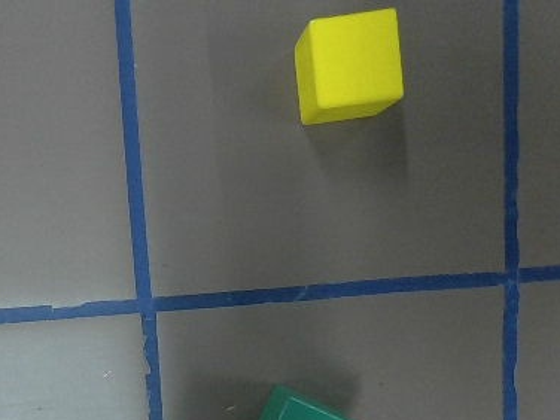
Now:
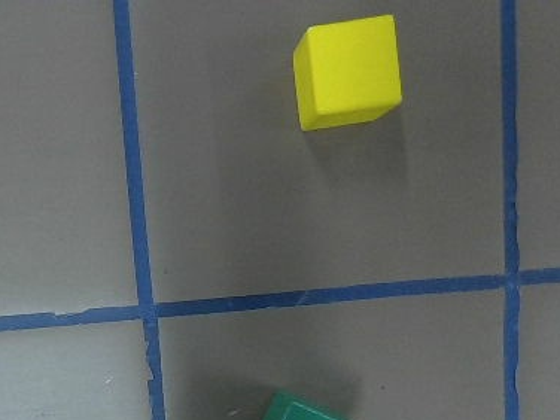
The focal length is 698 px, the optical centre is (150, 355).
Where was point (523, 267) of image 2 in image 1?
[523, 264]
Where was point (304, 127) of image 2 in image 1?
[305, 121]
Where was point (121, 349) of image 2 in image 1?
[119, 343]
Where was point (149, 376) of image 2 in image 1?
[147, 370]
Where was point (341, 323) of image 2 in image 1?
[340, 319]
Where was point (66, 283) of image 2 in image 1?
[64, 276]
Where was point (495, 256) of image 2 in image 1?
[494, 253]
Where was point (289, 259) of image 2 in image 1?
[289, 255]
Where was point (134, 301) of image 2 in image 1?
[133, 295]
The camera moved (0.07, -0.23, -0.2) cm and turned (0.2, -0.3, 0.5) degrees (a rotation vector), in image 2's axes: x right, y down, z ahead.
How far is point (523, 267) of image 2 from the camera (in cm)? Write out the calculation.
Same point in image 1: (523, 264)
Lens distortion: small
With the camera's turn undone = (523, 264) rotated by (-0.2, 0.3, -0.5) degrees = (527, 263)
Disparity in x = 527 - 523 = 4 px, too small to triangulate
Estimated depth ≈ 45.4 cm
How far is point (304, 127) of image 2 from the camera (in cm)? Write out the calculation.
Same point in image 1: (305, 121)
Lens distortion: small
With the camera's turn undone = (305, 121) rotated by (-0.2, 0.3, -0.5) degrees = (307, 122)
Disparity in y = 122 - 127 = -5 px, too small to triangulate
Estimated depth ≈ 43.5 cm
